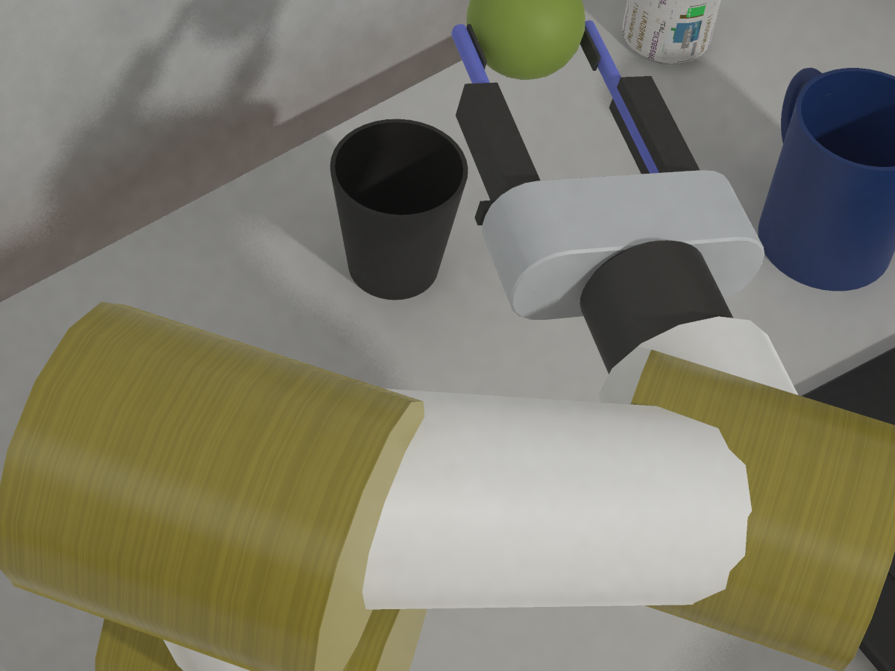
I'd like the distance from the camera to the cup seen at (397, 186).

About 1.072m.

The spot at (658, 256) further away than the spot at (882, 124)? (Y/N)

N.

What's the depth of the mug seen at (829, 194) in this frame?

About 1.031m.

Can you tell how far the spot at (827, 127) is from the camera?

About 1.098m.

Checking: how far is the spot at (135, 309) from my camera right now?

About 0.584m.

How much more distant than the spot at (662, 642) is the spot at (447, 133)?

About 0.237m.

